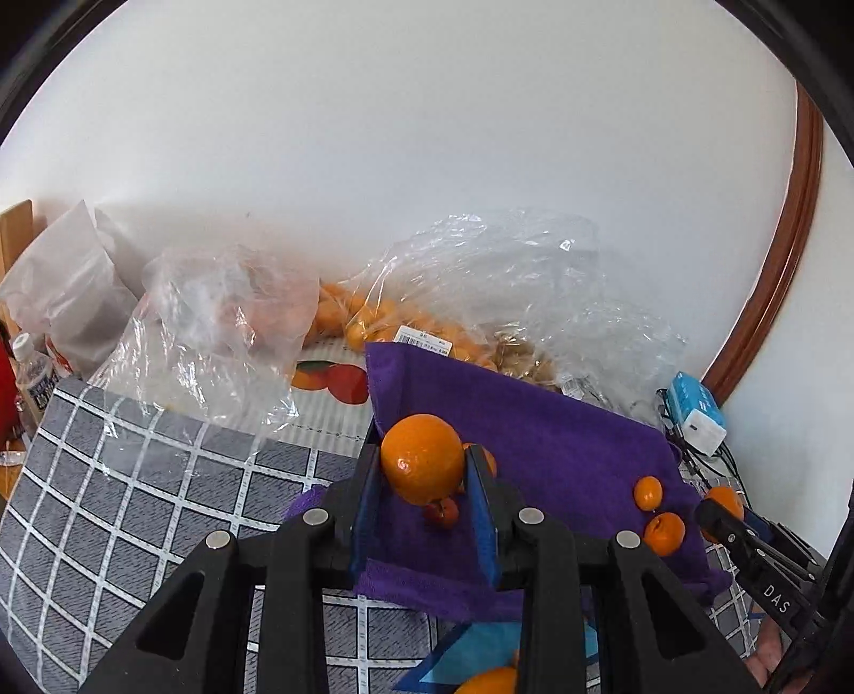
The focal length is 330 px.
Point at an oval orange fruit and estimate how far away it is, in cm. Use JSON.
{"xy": [422, 449], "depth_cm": 10.7}
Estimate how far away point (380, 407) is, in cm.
23.1
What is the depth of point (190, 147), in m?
0.267
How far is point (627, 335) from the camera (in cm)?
35.8
